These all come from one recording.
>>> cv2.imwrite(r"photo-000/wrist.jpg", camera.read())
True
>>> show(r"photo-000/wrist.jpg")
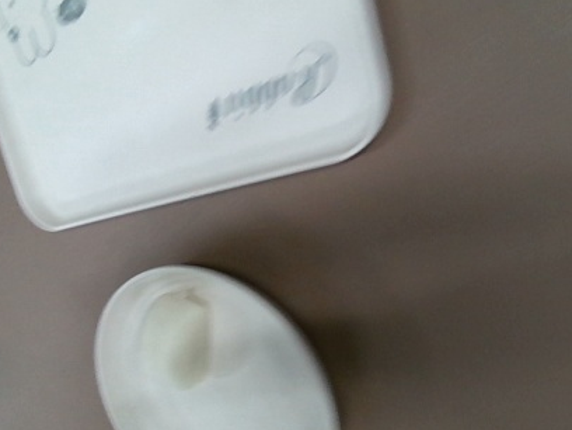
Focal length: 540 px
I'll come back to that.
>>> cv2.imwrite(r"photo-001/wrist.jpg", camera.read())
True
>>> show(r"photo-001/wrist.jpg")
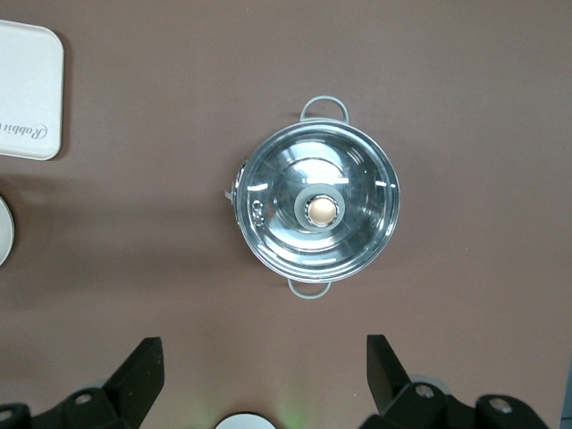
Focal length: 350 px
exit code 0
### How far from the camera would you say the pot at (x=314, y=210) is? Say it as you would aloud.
forty-five centimetres

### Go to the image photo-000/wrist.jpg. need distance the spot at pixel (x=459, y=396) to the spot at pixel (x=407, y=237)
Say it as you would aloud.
nine centimetres

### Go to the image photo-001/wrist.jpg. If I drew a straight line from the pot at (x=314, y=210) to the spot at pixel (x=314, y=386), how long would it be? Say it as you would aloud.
forty-four centimetres

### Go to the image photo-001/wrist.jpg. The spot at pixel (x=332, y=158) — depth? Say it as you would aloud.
fifty-seven centimetres

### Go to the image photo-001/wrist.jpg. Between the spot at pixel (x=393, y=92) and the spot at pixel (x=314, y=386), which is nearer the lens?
the spot at pixel (x=393, y=92)

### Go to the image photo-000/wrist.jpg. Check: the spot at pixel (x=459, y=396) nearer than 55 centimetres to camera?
yes

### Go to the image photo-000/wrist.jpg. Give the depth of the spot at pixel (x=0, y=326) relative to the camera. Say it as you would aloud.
forty-eight centimetres

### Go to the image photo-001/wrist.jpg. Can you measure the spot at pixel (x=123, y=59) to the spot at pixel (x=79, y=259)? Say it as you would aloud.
thirty-seven centimetres

